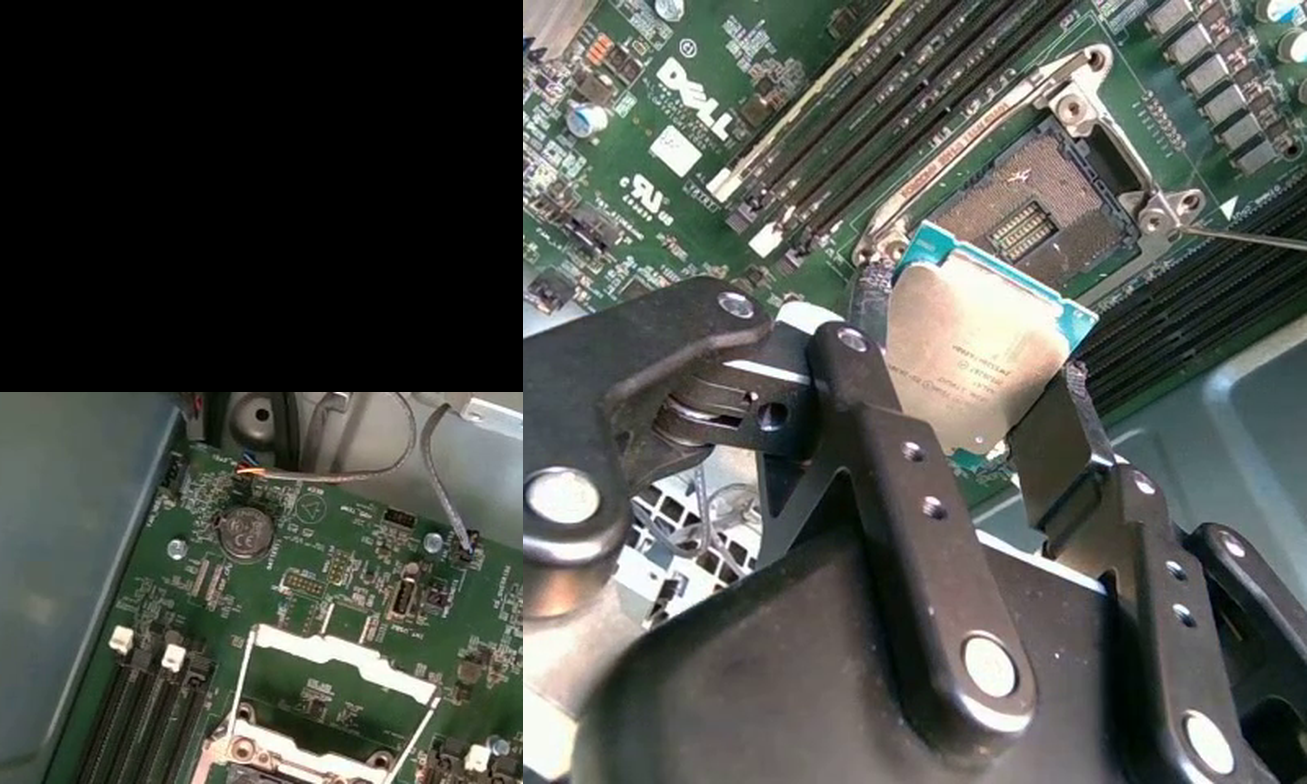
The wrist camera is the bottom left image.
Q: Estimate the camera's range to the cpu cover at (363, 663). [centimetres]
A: 24
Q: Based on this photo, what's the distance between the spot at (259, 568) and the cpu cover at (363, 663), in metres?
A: 0.06
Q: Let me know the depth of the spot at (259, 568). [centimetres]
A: 25
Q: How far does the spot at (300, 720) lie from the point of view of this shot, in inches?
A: 9
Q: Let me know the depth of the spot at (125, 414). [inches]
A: 8
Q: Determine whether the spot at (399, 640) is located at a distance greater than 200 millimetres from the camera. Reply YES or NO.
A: YES
